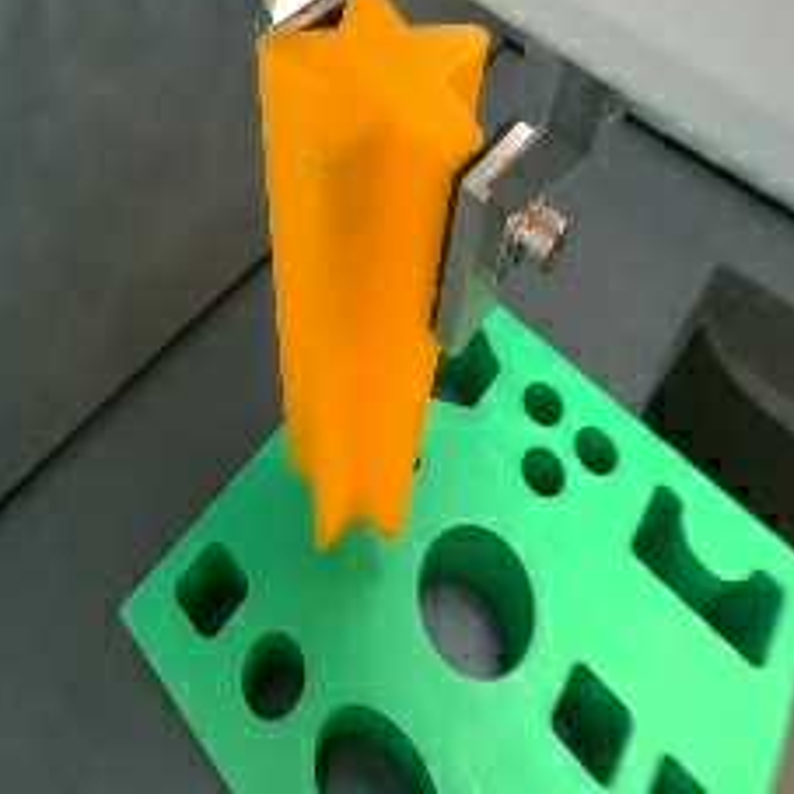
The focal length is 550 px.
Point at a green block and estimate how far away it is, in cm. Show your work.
Location: (652, 631)
Edge pixels: (173, 552), (788, 552)
Size in pixels = 788 - 173 = 615 px
Actual size ≈ 28.5 cm
Depth = focal length × actual size / size in pixels = 550 × 28.5 / 615 = 25.5 cm
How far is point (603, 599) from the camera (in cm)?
24.1
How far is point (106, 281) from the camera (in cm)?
32.8
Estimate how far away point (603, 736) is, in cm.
23.6
